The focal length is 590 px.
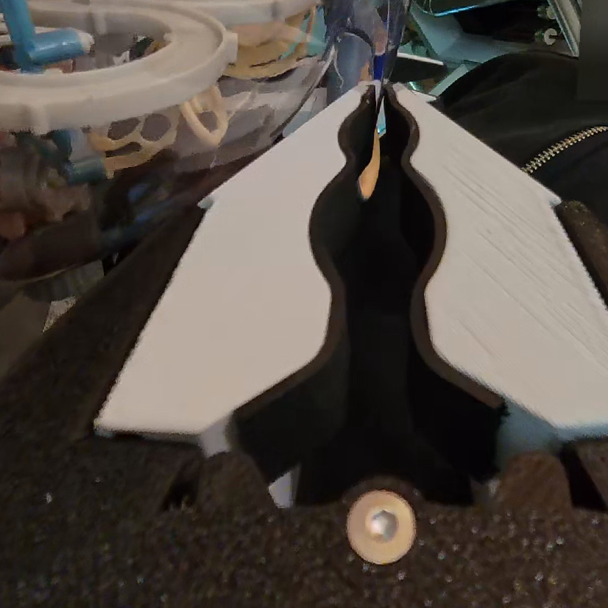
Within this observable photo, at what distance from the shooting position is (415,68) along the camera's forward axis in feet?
12.26

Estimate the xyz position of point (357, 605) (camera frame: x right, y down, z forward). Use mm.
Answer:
(5, 22, 55)

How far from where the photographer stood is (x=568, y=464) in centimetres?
6.5

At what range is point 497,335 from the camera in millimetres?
75

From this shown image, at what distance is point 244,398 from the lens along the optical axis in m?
0.07

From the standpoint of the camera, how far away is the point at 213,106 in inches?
4.64

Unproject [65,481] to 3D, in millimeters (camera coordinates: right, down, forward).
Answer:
(-23, 15, 69)

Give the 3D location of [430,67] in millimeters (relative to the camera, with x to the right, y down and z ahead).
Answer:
(879, -1640, 3743)

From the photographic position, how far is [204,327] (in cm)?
8.0

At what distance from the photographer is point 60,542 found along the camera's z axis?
0.215 feet

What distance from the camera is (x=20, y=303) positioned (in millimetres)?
244

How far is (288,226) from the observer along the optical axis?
92 mm
